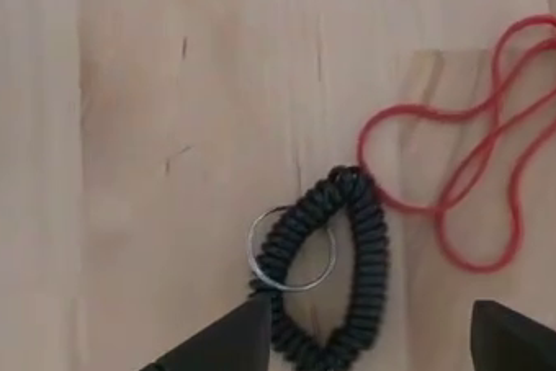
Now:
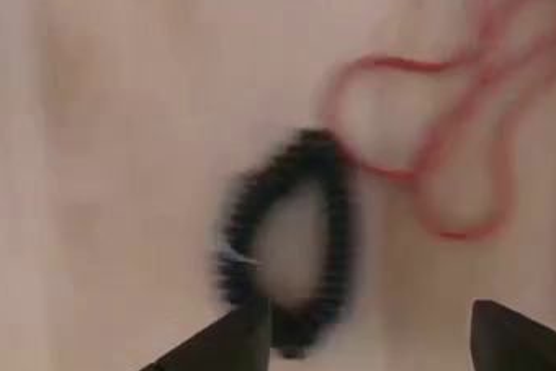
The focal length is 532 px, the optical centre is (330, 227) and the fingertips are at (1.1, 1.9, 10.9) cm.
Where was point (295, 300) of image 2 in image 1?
[324, 327]
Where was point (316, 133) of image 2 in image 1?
[349, 169]
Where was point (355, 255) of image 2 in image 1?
[383, 286]
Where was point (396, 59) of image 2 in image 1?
[421, 109]
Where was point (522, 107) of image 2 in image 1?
[531, 153]
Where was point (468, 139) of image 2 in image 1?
[486, 180]
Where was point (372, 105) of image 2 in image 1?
[397, 149]
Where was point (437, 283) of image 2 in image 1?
[459, 314]
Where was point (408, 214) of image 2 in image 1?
[432, 249]
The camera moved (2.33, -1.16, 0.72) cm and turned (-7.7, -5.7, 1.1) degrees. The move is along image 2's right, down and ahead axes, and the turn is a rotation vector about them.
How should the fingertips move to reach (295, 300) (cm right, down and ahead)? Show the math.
In image 1: (324, 327)
Lens distortion: small
Without the rotation = (324, 327) rotated by (7.7, 5.7, -1.1) degrees = (378, 254)
Shift in x = 378 − 295 = 83 px
Pixels from centre = 378 − 330 = 48 px
Depth = (focal length × move right − pixels from centre × move ahead) / shift = (532 × 2.33 − 48 × 0.72) / 83 = (1239.56 − 34.56) / 83 = 1205 / 83 = 14.5 cm
Right of the camera = (x − centre x) × depth / focal length = (295 − 330) × 14.5 / 532 = -1.0 cm
Down from the camera = (y − centre y) × depth / focal length = (300 − 227) × 14.5 / 532 = 2.0 cm
From the fingertips = (right, down, depth) − fingertips = (-1.0, 2.0, 14.5) − (1.1, 1.9, 10.9) = (-2.1, 0.1, 3.6) cm
Is that point where the fingertips would close? no
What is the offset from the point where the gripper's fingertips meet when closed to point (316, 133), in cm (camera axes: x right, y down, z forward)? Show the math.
In image 1: (349, 169)
Lens distortion: small
Without the rotation = (349, 169) rotated by (7.7, 5.7, -1.1) degrees = (402, 93)
Shift in x = 402 − 316 = 86 px
Pixels from centre = 402 − 330 = 72 px
Depth = (focal length × move right − pixels from centre × move ahead) / shift = (532 × 2.33 − 72 × 0.72) / 86 = (1239.56 − 51.84) / 86 = 1187.72 / 86 = 13.8 cm
Right of the camera = (x − centre x) × depth / focal length = (316 − 330) × 13.8 / 532 = -0.4 cm
Down from the camera = (y − centre y) × depth / focal length = (133 − 227) × 13.8 / 532 = -2.4 cm
From the fingertips = (right, down, depth) − fingertips = (-0.4, -2.4, 13.8) − (1.1, 1.9, 10.9) = (-1.5, -4.3, 2.9) cm
Is that point where the fingertips would close? no
